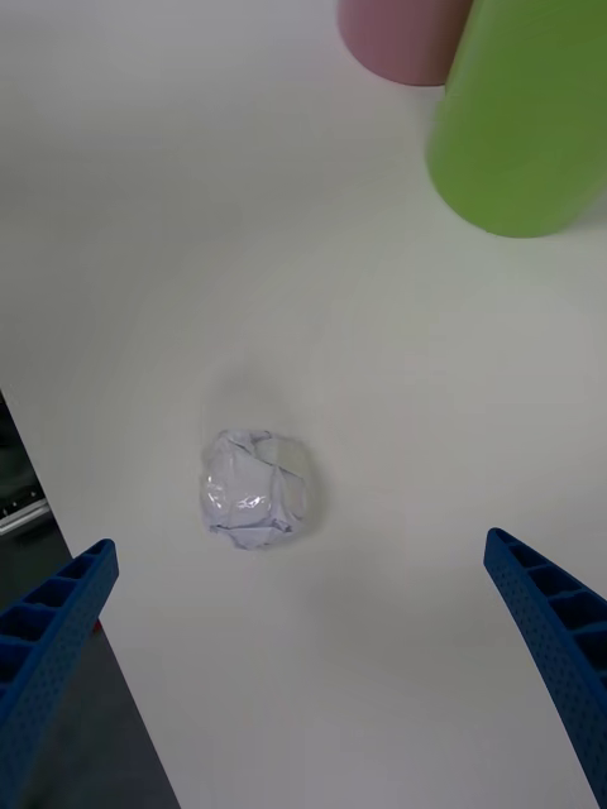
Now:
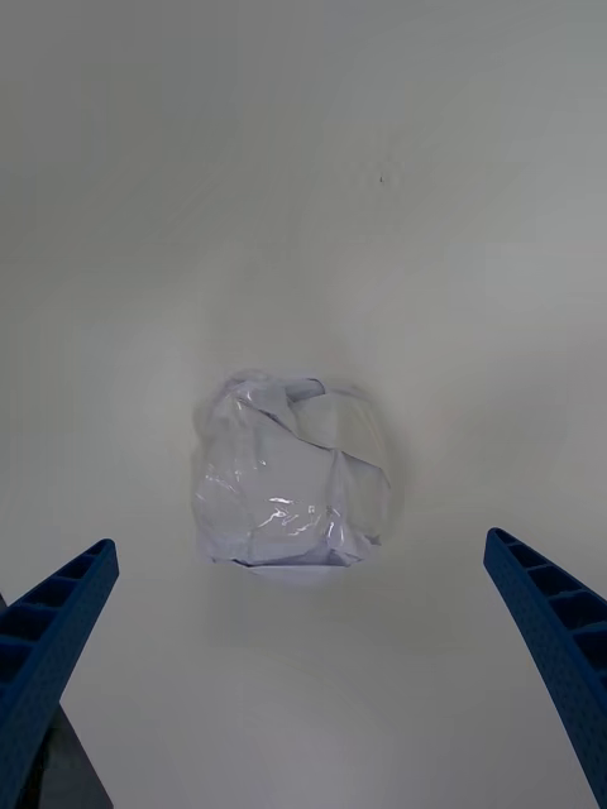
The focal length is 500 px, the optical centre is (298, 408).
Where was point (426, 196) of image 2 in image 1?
[338, 331]
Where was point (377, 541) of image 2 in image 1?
[300, 519]
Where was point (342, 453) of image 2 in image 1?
[278, 467]
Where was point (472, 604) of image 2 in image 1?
[369, 576]
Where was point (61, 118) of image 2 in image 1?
[130, 288]
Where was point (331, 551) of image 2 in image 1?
[274, 520]
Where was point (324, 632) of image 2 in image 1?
[276, 593]
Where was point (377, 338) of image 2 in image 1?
[309, 412]
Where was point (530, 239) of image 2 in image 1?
[399, 355]
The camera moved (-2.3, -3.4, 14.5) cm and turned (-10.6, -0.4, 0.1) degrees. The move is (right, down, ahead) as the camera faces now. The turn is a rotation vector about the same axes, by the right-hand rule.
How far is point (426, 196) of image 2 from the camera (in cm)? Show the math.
Match in image 1: (338, 331)
Lens distortion: small
Without the rotation = (338, 331) rotated by (10.6, 0.4, -0.1) degrees = (343, 232)
Disparity in x = 343 - 426 = -83 px
Pixels from centre = 343 - 298 = 45 px
Depth = (focal length * move right - pixels from centre * move ahead) / disparity = (500 * (-2.3) - 45 * 14.5) / (-83) = (-1150 - 652.5) / (-83) = -1802.5 / (-83) = 21.7 cm
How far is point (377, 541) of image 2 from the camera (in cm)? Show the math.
Match in image 1: (300, 519)
Lens distortion: small
Without the rotation = (300, 519) rotated by (10.6, 0.4, -0.1) degrees = (304, 425)
Disparity in y = 425 - 541 = -116 px
Pixels from centre = 425 - 408 = 17 px
Depth = (focal length * move down - pixels from centre * move ahead) / disparity = (500 * (-3.4) - 17 * 14.5) / (-116) = (-1700 - 246.5) / (-116) = -1946.5 / (-116) = 16.8 cm
